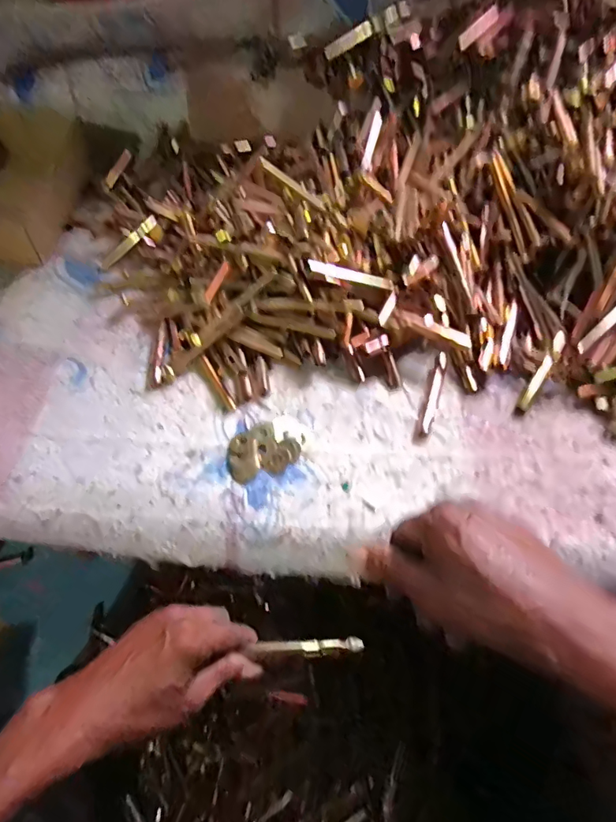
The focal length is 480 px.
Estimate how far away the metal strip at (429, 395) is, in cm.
43.9
